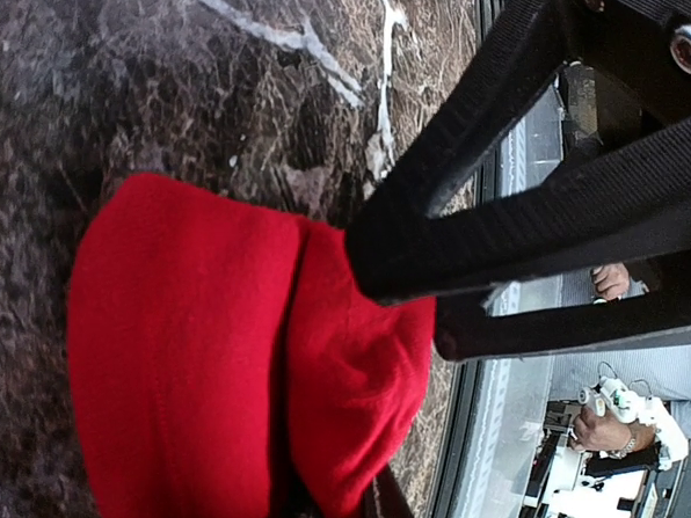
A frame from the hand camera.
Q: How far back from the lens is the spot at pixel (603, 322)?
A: 7.7 centimetres
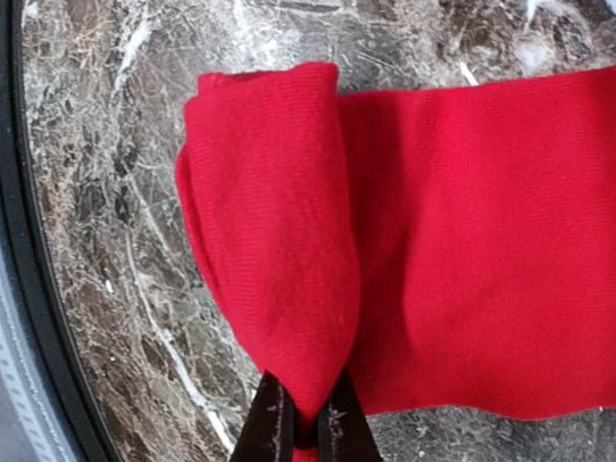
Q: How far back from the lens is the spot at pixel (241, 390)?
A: 11.9 centimetres
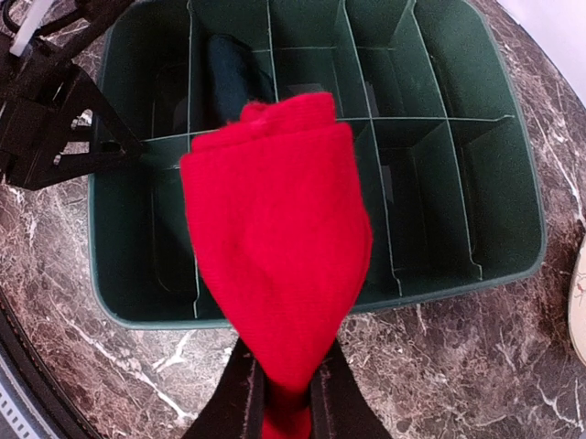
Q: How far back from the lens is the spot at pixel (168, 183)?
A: 25.2 centimetres
